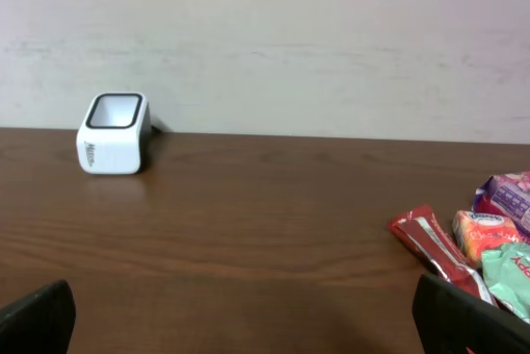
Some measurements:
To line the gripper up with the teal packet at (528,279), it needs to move 230 mm to the right.
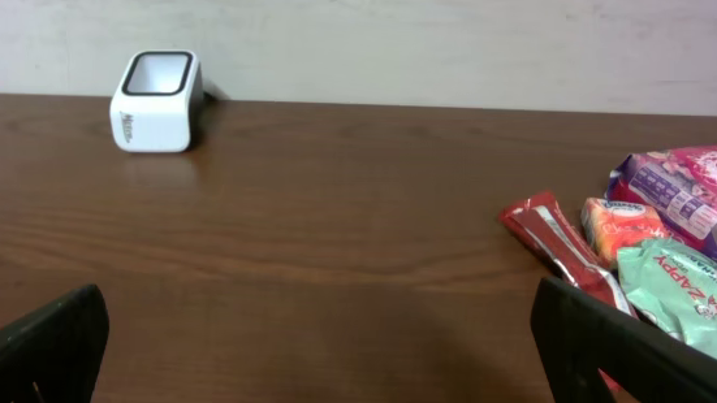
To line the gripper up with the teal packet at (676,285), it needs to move 229 mm to the right.
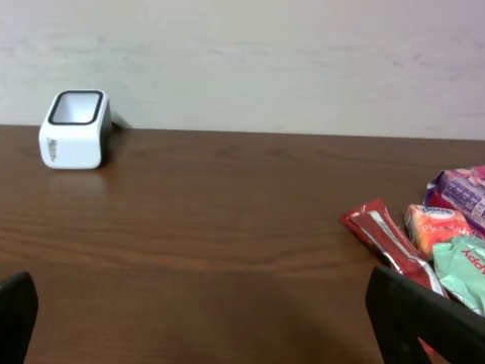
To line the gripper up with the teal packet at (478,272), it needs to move 229 mm to the right.
